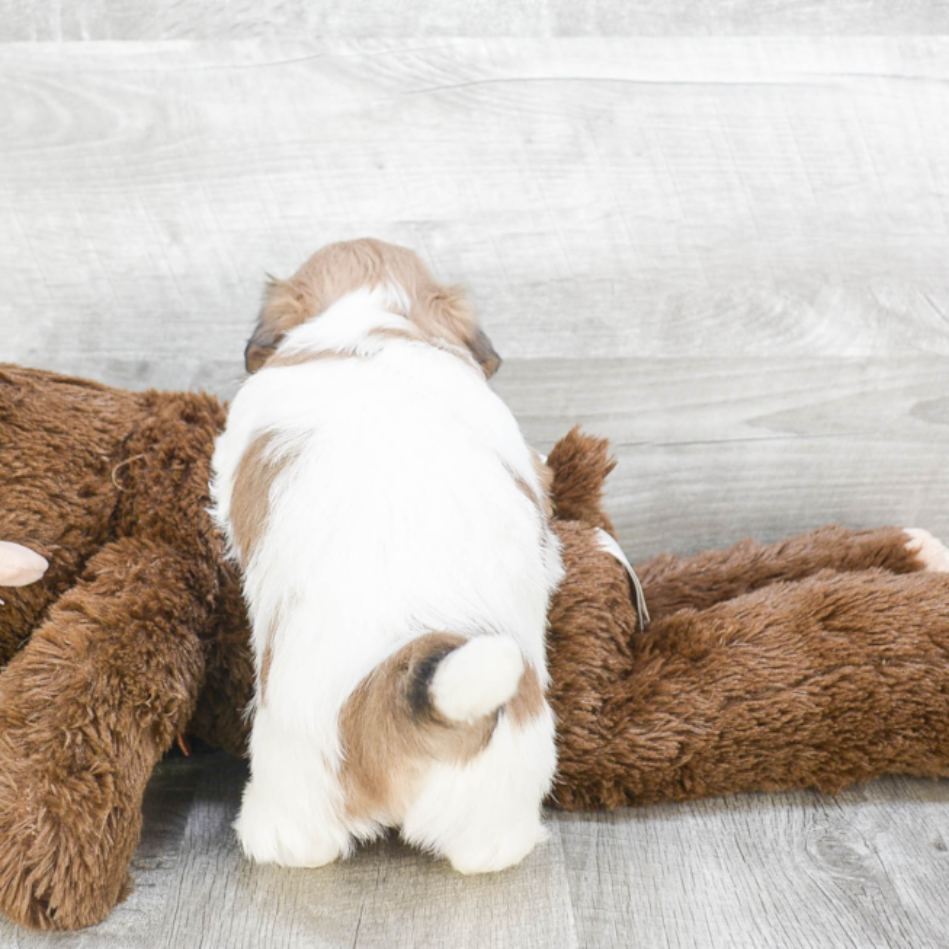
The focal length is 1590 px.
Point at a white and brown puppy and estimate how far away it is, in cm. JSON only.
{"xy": [387, 571], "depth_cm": 59.3}
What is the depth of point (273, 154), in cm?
78.5
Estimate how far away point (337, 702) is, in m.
0.588
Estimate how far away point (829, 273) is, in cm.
79.7
